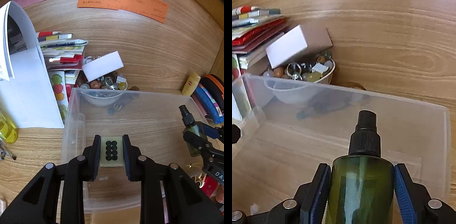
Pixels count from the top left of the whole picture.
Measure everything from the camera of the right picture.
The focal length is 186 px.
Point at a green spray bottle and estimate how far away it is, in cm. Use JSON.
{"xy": [359, 203], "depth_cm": 9.1}
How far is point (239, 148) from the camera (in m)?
0.22
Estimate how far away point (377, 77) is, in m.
0.29
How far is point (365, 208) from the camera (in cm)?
9.0
